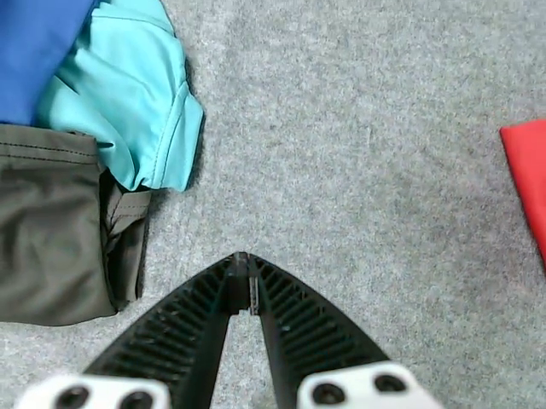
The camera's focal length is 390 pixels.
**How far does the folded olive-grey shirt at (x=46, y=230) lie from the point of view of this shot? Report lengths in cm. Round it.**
25 cm from the camera.

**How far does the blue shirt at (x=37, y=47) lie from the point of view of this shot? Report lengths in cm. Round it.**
25 cm from the camera.

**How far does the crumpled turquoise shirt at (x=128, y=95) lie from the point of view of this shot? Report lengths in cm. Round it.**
29 cm from the camera.

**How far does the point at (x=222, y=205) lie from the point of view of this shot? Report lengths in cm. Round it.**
30 cm from the camera.

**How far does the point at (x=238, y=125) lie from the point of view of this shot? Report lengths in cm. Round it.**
30 cm from the camera.

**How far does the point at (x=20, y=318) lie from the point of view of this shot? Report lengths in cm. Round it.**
26 cm from the camera.

